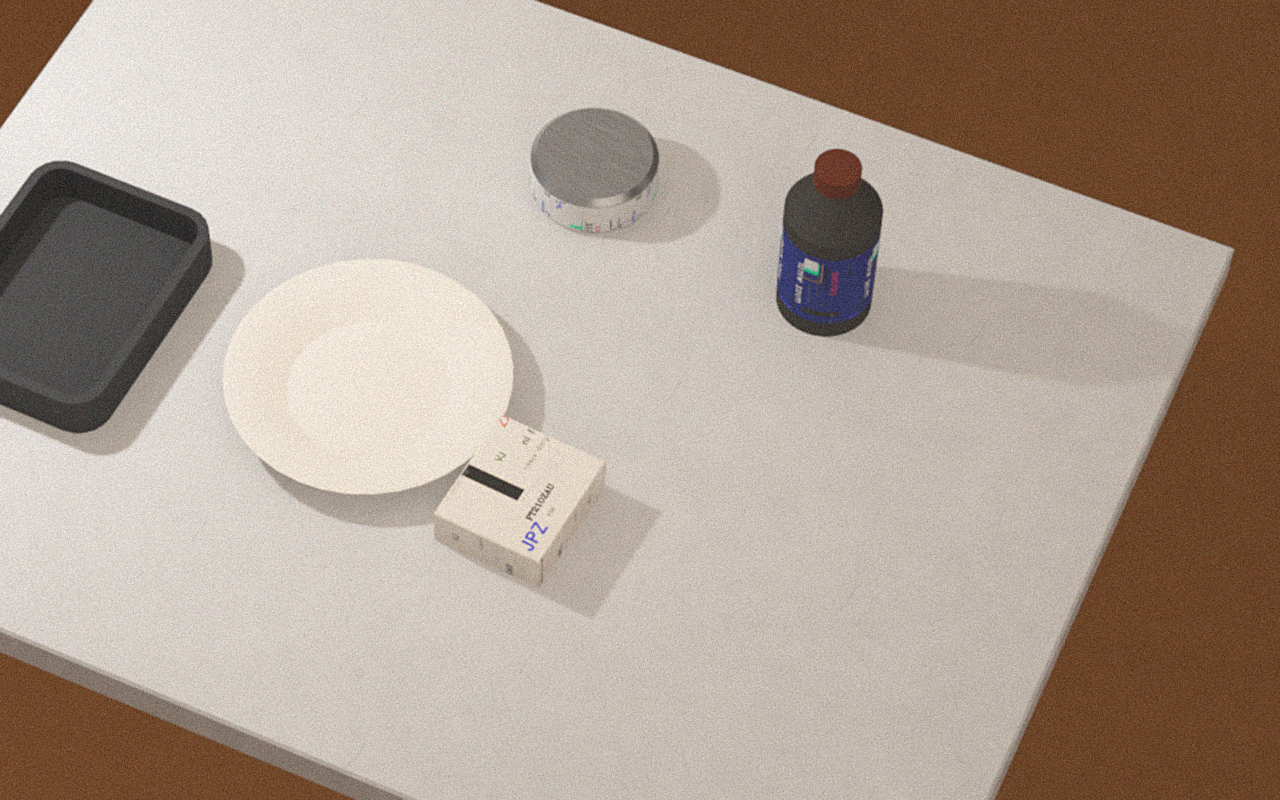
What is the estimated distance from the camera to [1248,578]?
10.824 feet

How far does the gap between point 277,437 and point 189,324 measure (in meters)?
0.116

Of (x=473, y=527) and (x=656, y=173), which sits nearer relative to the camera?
(x=473, y=527)

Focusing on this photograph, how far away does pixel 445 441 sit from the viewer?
87.25 inches

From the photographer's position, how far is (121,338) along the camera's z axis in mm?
2266

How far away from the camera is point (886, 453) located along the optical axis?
2.232 meters

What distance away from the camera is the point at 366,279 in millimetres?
2283

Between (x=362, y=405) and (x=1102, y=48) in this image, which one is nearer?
(x=362, y=405)

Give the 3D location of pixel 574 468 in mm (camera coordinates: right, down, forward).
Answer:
(-41, 42, 2184)

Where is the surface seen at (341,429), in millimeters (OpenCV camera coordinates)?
(-188, 19, 2228)

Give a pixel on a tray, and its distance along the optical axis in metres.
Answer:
(89,290), 2.288 metres

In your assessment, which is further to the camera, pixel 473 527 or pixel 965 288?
pixel 965 288

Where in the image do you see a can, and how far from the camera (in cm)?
(594, 170), 231.5 cm

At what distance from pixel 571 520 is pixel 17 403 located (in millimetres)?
362

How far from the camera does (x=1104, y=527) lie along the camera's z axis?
220.4 centimetres

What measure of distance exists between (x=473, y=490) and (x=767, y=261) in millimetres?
278

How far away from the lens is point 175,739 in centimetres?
317.1

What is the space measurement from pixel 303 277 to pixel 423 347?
3.58 inches

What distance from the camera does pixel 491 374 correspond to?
2.242 meters
